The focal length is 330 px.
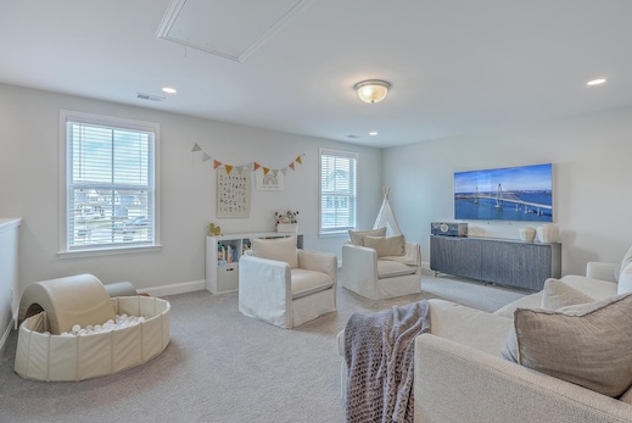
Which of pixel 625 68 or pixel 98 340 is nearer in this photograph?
pixel 98 340

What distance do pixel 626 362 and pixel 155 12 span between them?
9.15 feet

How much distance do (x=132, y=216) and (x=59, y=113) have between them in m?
1.30

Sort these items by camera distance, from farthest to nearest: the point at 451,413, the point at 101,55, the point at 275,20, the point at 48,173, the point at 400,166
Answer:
1. the point at 400,166
2. the point at 48,173
3. the point at 101,55
4. the point at 275,20
5. the point at 451,413

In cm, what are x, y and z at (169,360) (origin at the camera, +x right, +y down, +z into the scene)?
(-109, 111, 249)

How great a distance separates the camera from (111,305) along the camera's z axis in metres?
2.71

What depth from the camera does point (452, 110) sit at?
157 inches

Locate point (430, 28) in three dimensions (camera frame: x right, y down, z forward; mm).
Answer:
(770, -1228, 2168)

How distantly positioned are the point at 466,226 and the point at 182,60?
14.9ft

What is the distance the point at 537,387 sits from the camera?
103 cm

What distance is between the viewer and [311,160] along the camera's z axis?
5.59 m

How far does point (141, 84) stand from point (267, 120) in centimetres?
165

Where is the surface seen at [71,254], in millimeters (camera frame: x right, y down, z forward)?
(-2644, 458, 3616)

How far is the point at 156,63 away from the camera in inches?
109

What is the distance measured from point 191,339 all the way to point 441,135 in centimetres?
469

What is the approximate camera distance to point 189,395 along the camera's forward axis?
2.06m

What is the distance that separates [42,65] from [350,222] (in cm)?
473

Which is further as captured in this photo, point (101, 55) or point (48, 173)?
point (48, 173)

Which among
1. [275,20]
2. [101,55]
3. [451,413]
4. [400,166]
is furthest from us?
[400,166]

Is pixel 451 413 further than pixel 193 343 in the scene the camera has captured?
No

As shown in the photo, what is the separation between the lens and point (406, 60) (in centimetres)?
264

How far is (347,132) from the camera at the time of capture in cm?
520

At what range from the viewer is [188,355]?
8.43ft
